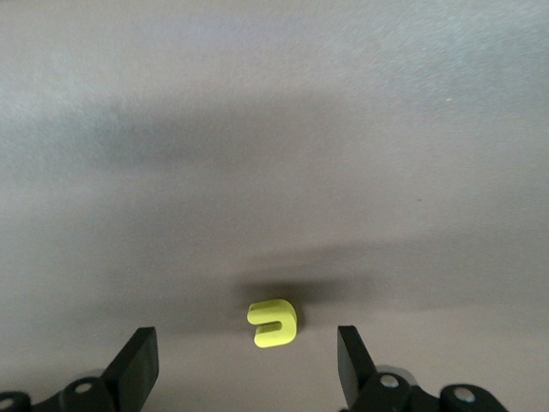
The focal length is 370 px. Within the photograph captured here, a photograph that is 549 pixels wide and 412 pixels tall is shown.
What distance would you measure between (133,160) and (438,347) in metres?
0.186

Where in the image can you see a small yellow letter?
(273, 323)

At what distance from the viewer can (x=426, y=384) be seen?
0.204 metres

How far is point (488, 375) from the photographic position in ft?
0.655

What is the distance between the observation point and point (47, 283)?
204 mm

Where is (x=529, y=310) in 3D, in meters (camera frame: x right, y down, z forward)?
(0.130, 0.053, 0.187)

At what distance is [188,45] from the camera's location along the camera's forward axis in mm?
161

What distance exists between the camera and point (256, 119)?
0.169 metres

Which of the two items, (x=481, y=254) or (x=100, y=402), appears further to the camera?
(x=481, y=254)

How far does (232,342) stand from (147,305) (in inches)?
2.02

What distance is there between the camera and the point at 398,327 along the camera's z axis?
0.641 feet

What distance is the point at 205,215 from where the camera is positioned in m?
0.185

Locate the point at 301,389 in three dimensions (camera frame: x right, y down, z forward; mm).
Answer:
(16, 106, 212)

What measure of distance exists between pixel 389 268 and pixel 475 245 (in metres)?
0.042

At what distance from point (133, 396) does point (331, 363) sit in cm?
11.5

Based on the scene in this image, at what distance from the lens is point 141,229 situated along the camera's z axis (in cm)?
19.0

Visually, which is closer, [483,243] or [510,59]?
[510,59]

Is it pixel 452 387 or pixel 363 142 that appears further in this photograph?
pixel 363 142
